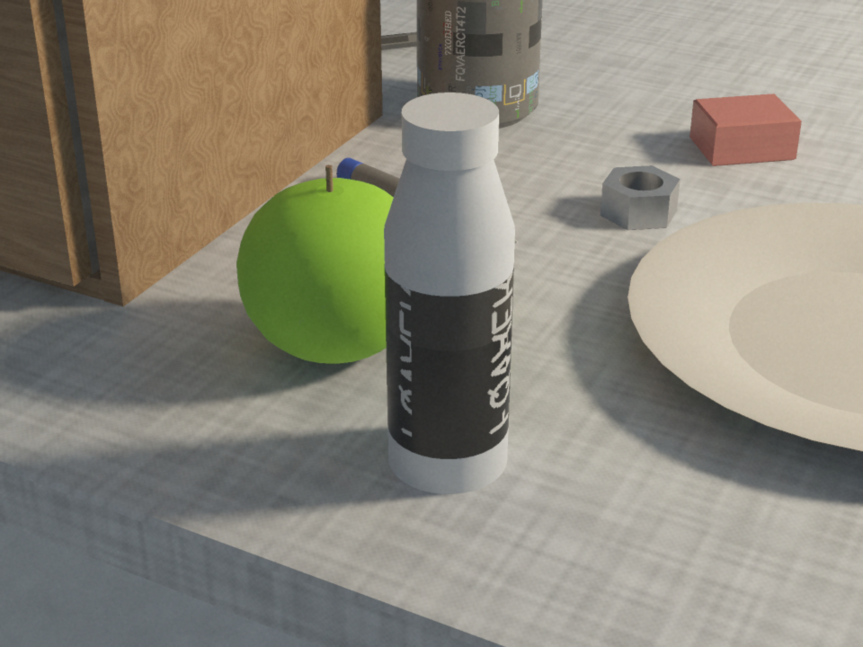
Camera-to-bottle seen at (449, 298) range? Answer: Somewhere near 446 millimeters.
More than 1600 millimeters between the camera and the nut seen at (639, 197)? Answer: No
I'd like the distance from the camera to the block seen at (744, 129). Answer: Estimated at 702 millimeters.
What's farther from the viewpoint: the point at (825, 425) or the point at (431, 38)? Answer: Farther: the point at (431, 38)
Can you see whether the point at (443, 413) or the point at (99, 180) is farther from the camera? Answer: The point at (99, 180), it's more distant.
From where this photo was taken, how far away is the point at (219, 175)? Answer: I'd estimate 636 millimeters.
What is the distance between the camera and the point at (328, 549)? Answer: Roughly 462 millimeters from the viewpoint.
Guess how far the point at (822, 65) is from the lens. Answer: About 829 millimeters from the camera.
